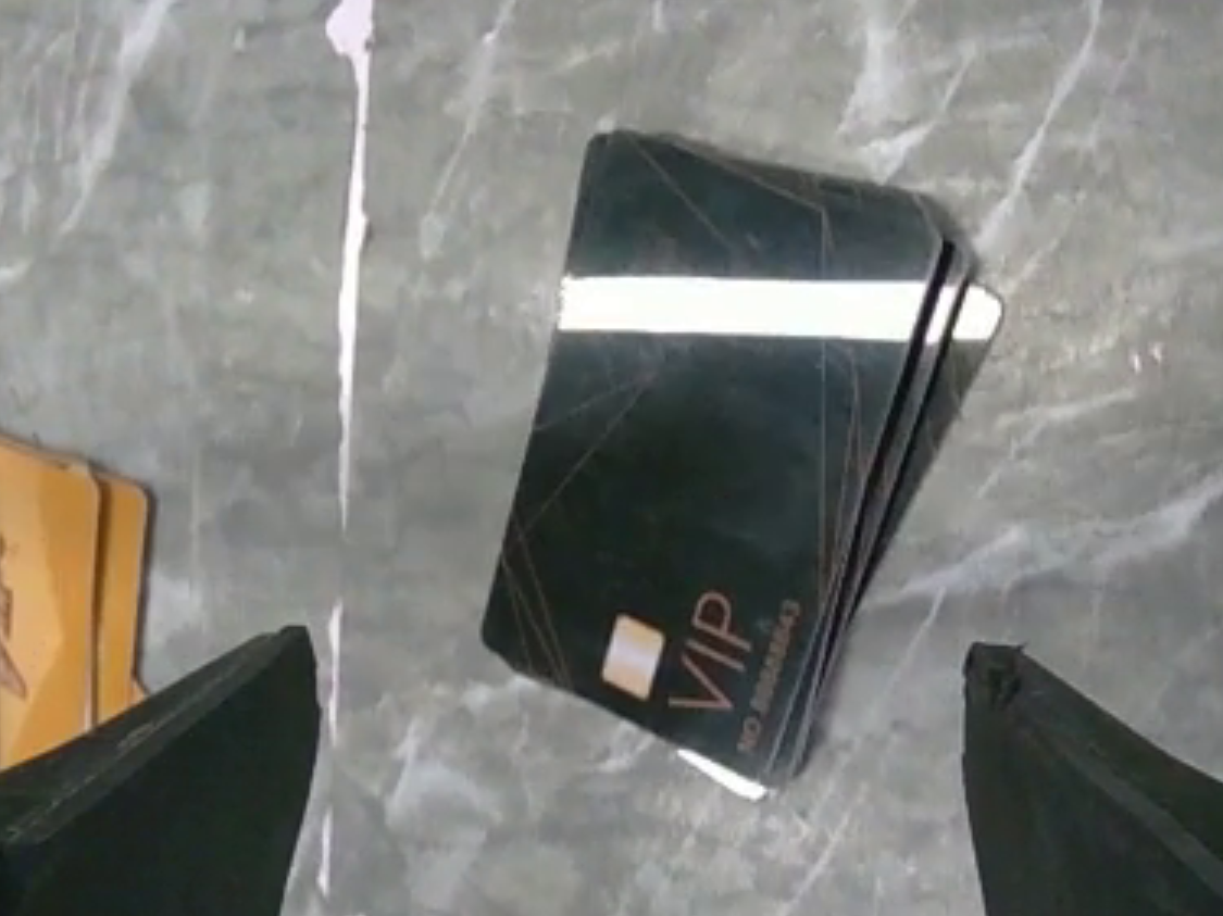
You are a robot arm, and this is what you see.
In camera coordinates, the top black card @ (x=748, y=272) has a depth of 7.9 in.
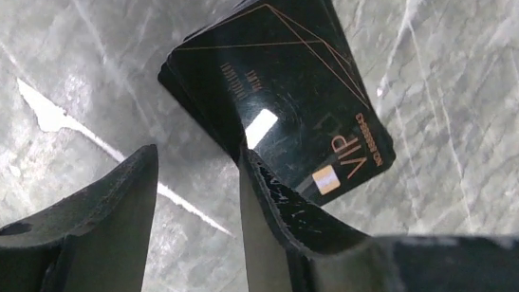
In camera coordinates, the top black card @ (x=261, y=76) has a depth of 5.7 in.
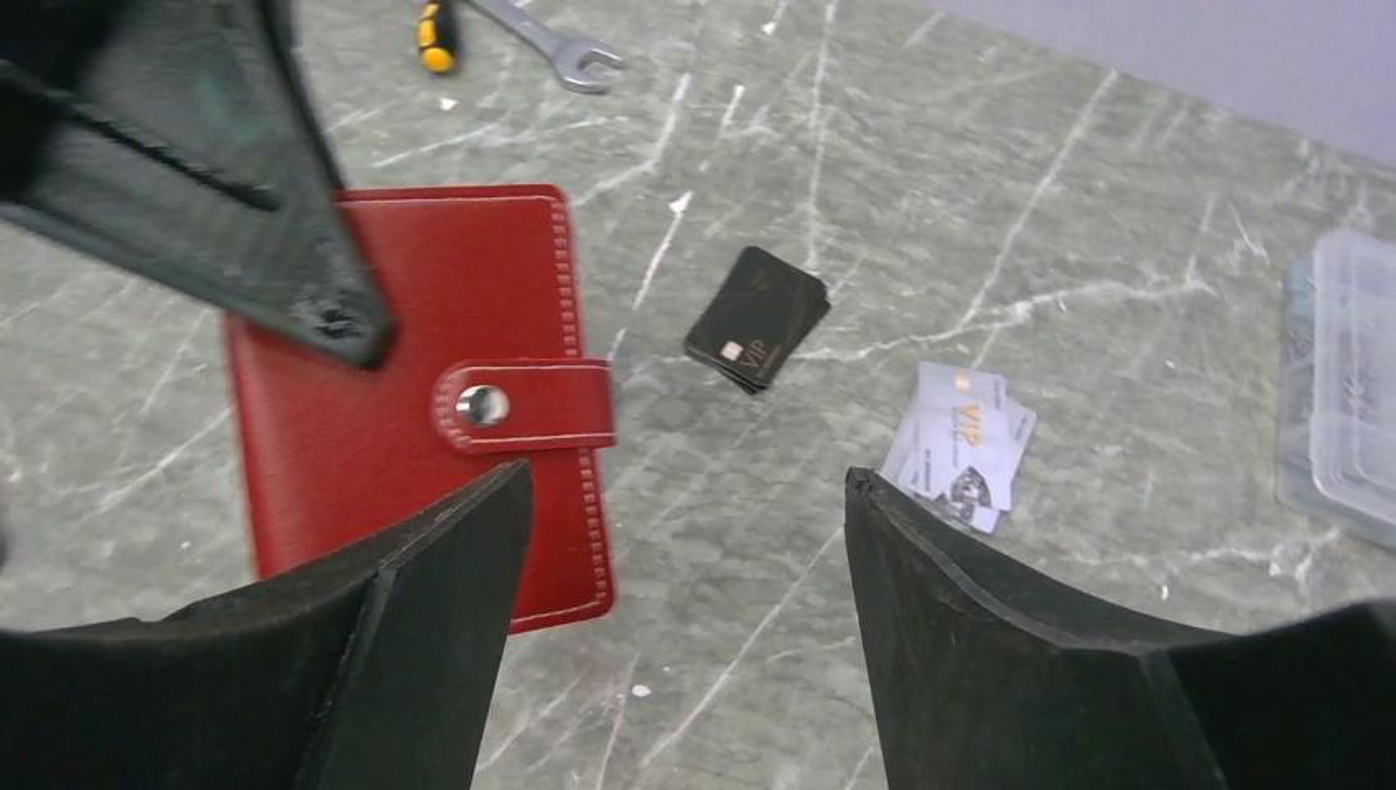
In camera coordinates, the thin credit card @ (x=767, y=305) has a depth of 17.3 in.
